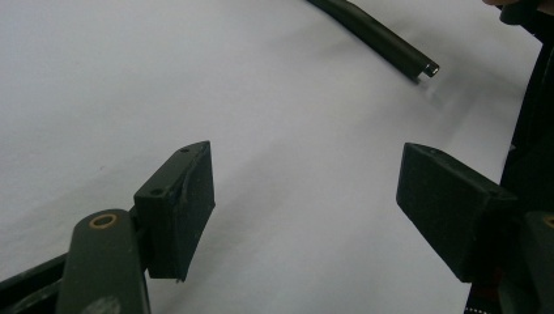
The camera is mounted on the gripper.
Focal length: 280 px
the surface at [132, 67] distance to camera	165 mm
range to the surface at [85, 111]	142 mm
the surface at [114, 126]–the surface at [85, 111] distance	16 mm
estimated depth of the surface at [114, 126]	144 mm
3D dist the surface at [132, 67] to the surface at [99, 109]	35 mm
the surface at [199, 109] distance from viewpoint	167 mm
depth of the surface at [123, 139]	142 mm
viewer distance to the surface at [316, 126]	192 mm
